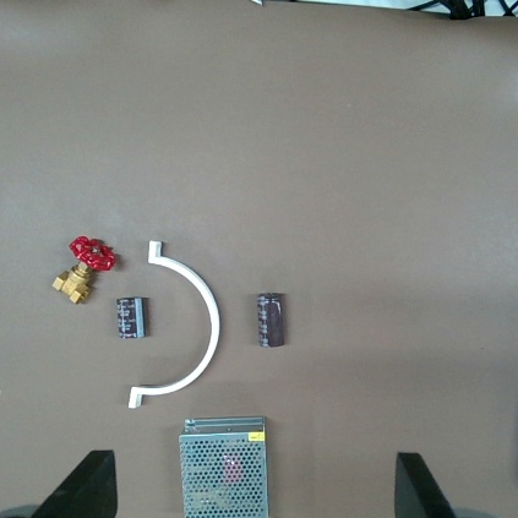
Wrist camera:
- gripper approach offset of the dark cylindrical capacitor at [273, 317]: 385 millimeters
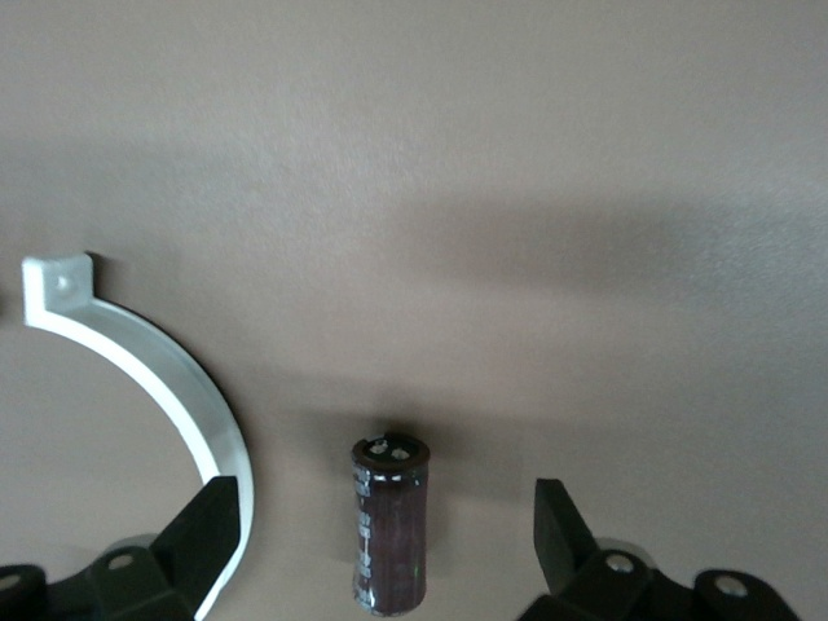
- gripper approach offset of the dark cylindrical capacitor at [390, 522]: 14 millimeters
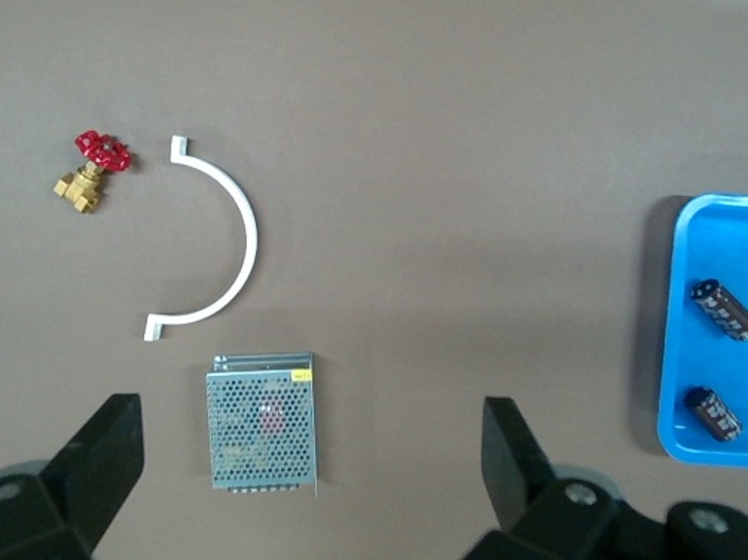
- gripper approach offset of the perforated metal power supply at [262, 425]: 360 millimeters
